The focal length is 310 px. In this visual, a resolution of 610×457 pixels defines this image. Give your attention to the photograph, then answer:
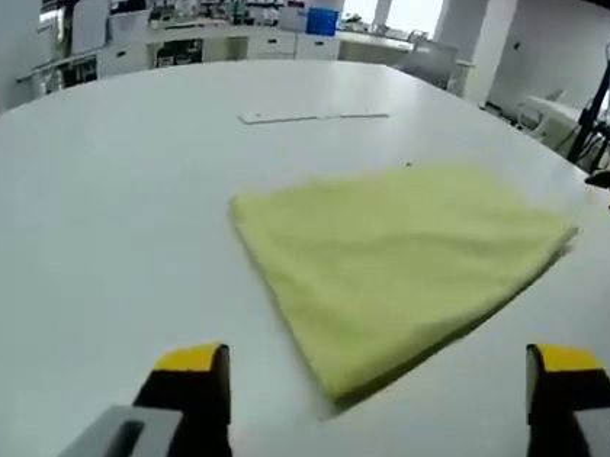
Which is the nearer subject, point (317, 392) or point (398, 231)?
point (317, 392)

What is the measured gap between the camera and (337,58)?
2.35 meters

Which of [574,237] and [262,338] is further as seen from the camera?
[574,237]

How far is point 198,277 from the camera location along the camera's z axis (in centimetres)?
23.8

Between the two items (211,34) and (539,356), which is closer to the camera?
(539,356)

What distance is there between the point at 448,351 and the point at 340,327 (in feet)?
0.27

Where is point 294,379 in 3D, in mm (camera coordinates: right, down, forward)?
(-11, 95, 178)

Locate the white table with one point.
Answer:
(73, 213)

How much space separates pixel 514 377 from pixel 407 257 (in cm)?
14.2

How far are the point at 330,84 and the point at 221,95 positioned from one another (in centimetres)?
28.7

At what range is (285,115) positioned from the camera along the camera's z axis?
51.9cm

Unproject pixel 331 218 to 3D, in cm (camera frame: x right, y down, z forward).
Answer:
(2.6, -1.0, 29.9)

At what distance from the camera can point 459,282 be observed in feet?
0.80

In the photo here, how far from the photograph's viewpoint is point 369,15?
500.3cm

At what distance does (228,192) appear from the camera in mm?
331

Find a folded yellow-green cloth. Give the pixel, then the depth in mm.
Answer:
(392,250), 270 mm

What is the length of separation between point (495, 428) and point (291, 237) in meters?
0.23

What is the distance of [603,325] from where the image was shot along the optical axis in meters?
0.19

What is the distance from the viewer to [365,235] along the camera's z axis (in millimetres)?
281
